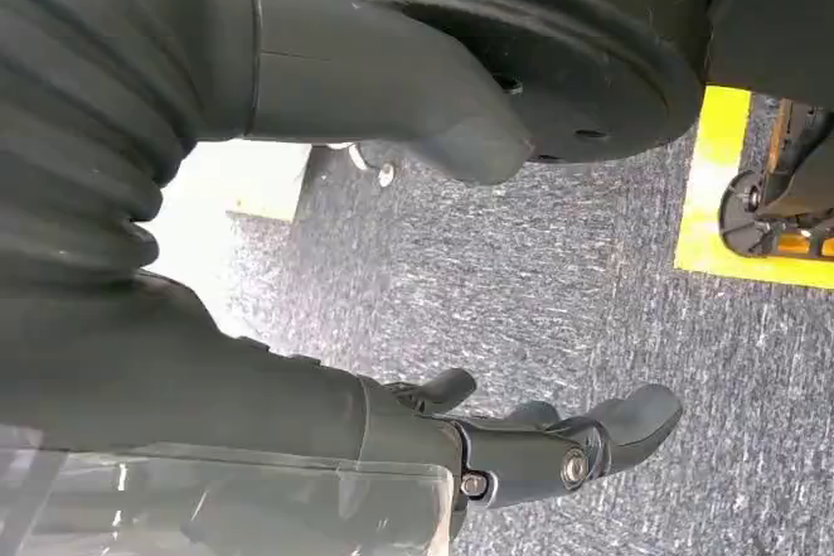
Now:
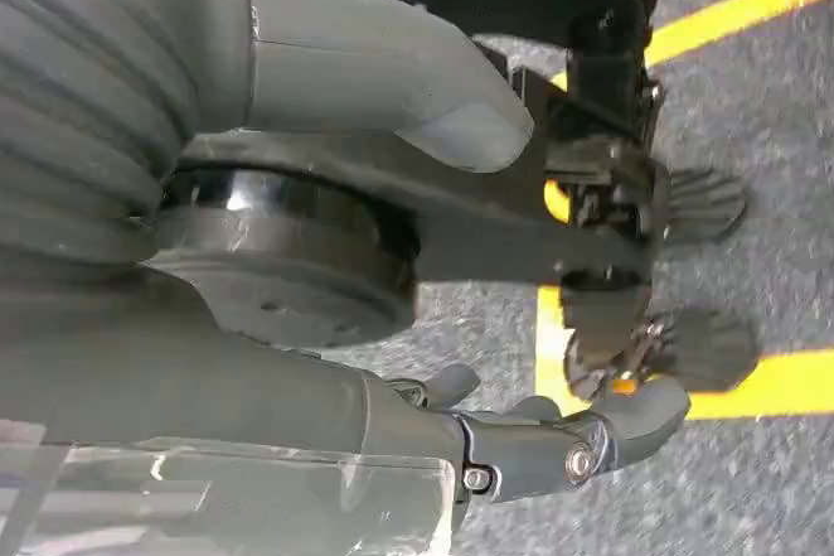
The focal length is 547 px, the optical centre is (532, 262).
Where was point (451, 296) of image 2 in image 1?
hidden
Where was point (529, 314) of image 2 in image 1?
[687, 145]
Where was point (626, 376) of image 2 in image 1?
[805, 235]
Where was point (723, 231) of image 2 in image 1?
out of view
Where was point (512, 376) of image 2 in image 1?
[653, 213]
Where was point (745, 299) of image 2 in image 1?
out of view
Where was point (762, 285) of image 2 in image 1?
out of view
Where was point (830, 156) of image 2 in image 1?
out of view
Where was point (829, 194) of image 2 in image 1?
out of view
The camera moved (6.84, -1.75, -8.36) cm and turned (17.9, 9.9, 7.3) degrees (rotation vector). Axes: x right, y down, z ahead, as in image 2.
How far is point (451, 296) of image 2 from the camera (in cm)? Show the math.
Match in image 1: hidden, so can't triangulate
Estimated depth ≈ 92.7 cm
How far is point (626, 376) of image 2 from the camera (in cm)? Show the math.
Match in image 1: (805, 235)
Lens distortion: small
Without the rotation = (805, 235) rotated by (-17.9, -9.9, -7.3) degrees = (705, 377)
Parallax in x = 705 - 626 = 79 px
Pixels from centre = 705 - 532 = 173 px
Depth = (focal length * move right - pixels from centre * move ahead) / parallax = (547 * 6.84 - 173 * (-8.36)) / 79 = (3741.48 - (-1446.28)) / 79 = 5187.76 / 79 = 65.7 cm
